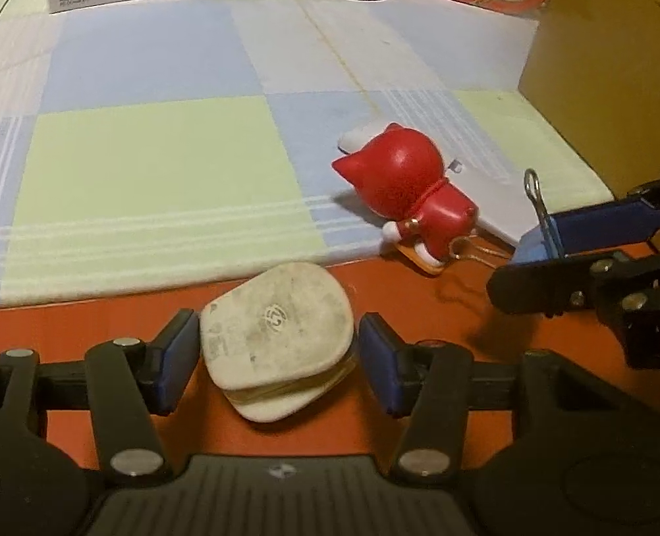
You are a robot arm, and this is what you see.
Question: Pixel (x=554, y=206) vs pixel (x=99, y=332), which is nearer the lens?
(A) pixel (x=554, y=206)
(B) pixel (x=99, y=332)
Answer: B

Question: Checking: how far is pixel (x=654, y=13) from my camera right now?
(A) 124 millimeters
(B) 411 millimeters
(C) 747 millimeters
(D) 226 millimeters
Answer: D

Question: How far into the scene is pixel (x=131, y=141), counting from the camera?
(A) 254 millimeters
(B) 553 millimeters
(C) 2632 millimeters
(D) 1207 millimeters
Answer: A

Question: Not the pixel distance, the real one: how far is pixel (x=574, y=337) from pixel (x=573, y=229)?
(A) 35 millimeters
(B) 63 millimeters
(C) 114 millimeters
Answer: B

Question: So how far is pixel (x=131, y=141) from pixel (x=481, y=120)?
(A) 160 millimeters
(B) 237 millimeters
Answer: B

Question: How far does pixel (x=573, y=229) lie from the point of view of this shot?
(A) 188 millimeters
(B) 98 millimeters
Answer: A

